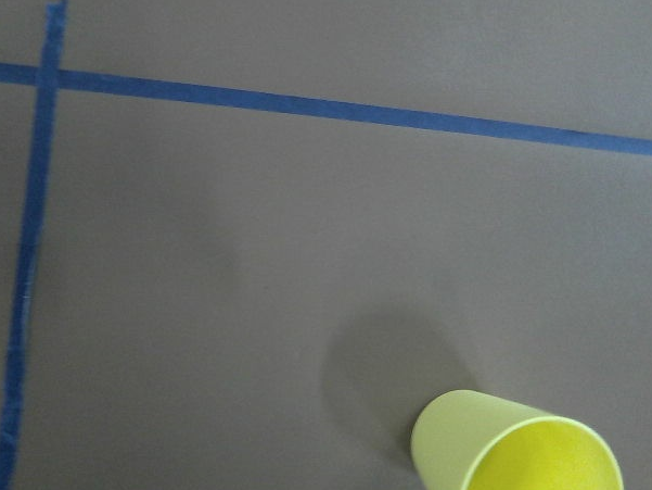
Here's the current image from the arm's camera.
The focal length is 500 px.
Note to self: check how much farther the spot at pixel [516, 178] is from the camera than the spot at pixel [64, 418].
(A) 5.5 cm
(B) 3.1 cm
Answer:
A
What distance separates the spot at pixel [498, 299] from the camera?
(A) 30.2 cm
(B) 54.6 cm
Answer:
A
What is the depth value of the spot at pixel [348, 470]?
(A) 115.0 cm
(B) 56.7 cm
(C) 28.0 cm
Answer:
C
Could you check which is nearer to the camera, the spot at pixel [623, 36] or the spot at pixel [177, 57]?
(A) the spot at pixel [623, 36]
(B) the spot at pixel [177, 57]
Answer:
B
